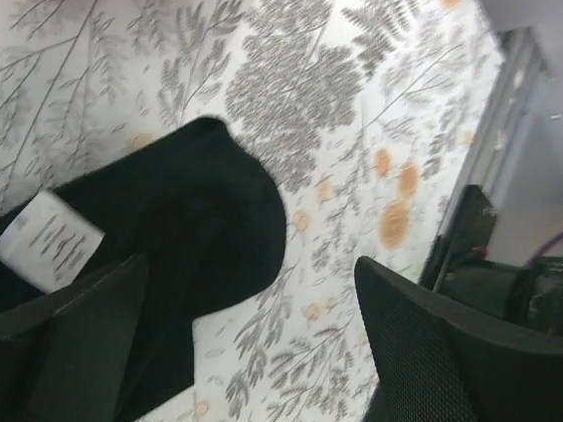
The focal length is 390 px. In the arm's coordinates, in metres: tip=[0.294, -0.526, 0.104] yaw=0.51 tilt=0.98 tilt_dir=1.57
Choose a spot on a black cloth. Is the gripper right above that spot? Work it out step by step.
Black cloth: at (191, 204)
Spot straight below the gripper: (217, 254)
Gap right in the picture ≈ -0.012 m
Gap up in the picture ≈ 0.022 m
Picture right, in the arm's axes = (cos(yaw), sin(yaw)) = (cos(0.51), sin(0.51)) = (0.873, 0.488)
Picture up, in the arm's axes = (-sin(yaw), cos(yaw)) = (-0.488, 0.873)
Move = gap right × picture right + gap up × picture up = -0.012 × (0.873, 0.488) + 0.022 × (-0.488, 0.873) = (-0.021, 0.013) m
Goal = tip + move = (0.294, -0.526) + (-0.021, 0.013) = (0.273, -0.513) m
Length of the move = √((-0.021)² + 0.013²) = 0.025 m
Lined up (within 0.02 m)? 0.025 ≥ 0.02, so no
